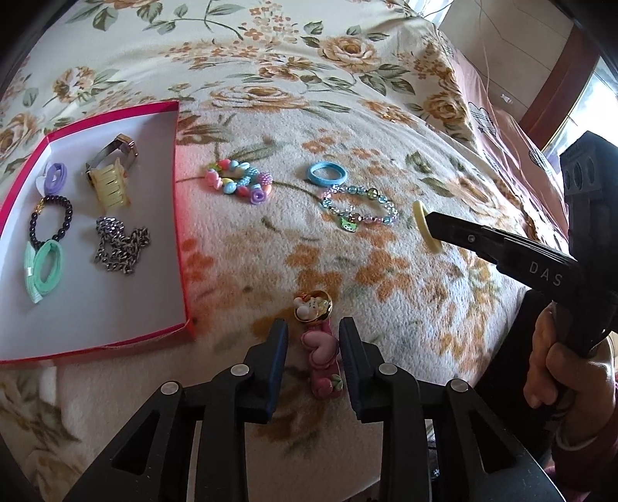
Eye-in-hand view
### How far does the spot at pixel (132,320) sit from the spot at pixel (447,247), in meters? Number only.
0.253

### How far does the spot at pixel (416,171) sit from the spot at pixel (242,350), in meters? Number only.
0.295

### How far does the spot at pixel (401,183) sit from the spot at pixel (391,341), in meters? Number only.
0.186

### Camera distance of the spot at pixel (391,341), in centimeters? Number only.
13.6

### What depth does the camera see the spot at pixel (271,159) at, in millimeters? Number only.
215

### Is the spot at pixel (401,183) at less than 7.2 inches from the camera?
Nope

